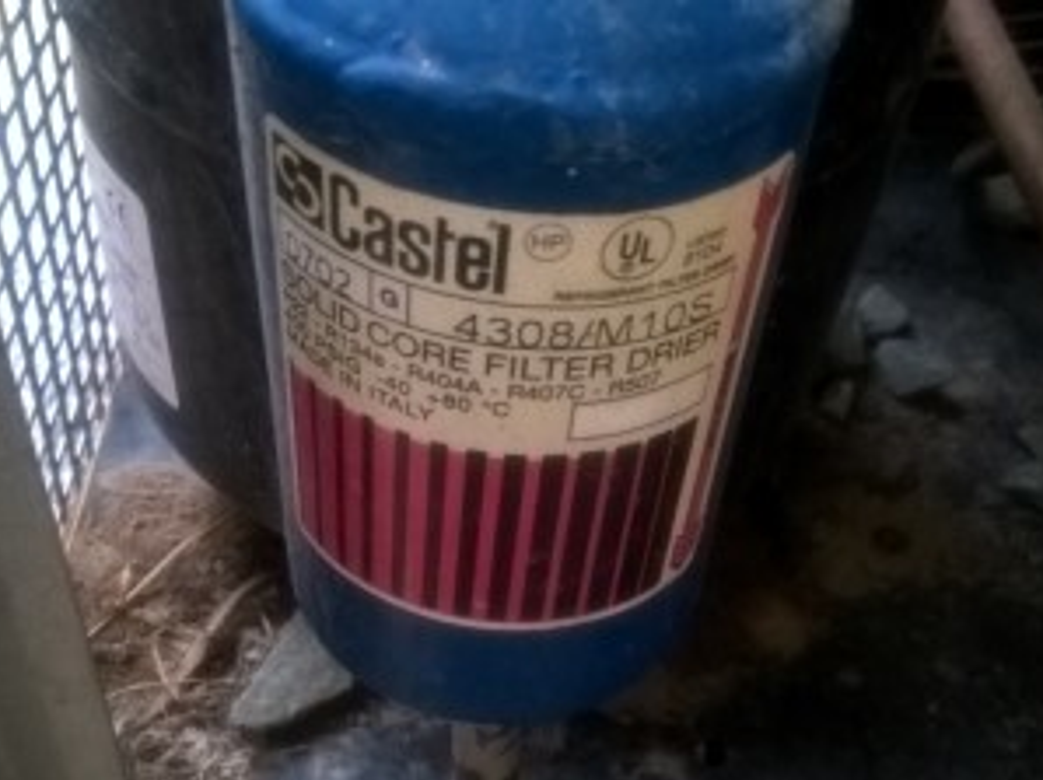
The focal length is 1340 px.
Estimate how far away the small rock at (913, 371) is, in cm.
45.6
